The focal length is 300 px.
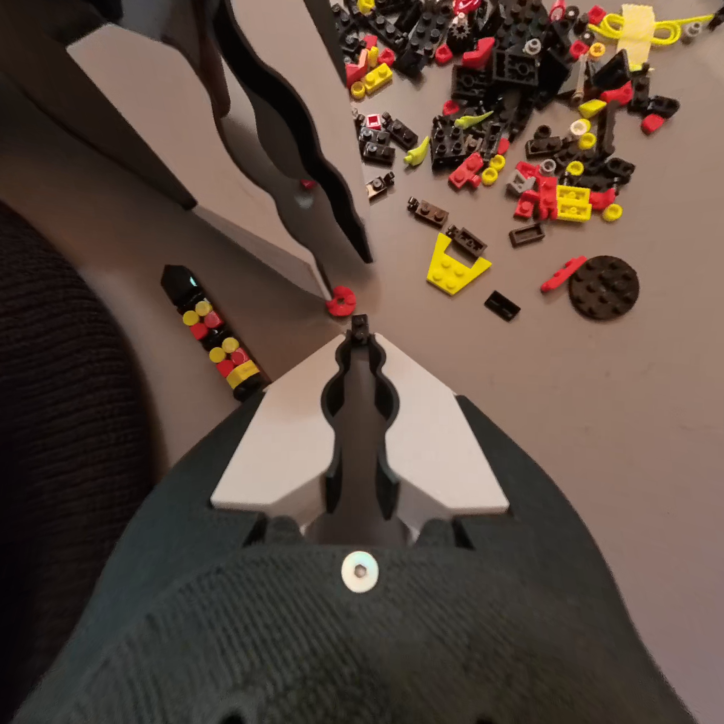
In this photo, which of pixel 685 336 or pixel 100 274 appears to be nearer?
pixel 685 336

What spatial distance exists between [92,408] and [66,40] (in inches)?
5.14

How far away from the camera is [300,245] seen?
0.393ft

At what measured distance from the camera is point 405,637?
0.043 meters

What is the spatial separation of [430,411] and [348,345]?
0.050 m

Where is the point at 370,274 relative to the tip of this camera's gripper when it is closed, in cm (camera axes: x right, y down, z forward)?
(0.4, -3.2, 1.0)

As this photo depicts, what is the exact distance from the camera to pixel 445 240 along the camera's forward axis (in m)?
0.158

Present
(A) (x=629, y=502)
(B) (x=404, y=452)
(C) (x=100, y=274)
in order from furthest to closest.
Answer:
(C) (x=100, y=274), (A) (x=629, y=502), (B) (x=404, y=452)

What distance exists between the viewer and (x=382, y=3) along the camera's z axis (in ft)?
0.553

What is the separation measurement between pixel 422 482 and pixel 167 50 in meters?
0.133

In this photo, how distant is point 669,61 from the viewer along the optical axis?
0.161m

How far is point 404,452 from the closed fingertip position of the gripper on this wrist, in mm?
86

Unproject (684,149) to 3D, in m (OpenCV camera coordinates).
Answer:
(0.166, -0.110, 0.157)

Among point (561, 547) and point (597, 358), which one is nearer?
point (561, 547)

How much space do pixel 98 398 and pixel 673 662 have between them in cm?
29.1

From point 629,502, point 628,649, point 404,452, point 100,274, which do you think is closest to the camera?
point 628,649

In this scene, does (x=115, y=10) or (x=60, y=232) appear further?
(x=60, y=232)

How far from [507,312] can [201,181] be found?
14.3 centimetres

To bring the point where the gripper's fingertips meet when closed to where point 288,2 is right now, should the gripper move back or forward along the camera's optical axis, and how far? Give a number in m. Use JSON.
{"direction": "back", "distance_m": 0.058}

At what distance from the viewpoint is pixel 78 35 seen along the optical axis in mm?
75

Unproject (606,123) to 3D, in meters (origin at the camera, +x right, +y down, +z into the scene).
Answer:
(0.123, -0.120, 0.153)

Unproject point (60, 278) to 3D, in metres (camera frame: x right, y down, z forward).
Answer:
(-0.149, -0.042, 0.150)

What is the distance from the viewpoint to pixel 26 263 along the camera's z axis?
145mm

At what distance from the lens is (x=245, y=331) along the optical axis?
0.164 meters

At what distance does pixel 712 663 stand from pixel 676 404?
11.7cm

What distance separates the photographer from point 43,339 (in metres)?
0.136

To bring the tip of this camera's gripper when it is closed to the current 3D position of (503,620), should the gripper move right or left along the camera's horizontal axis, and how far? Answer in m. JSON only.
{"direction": "right", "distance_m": 0.021}
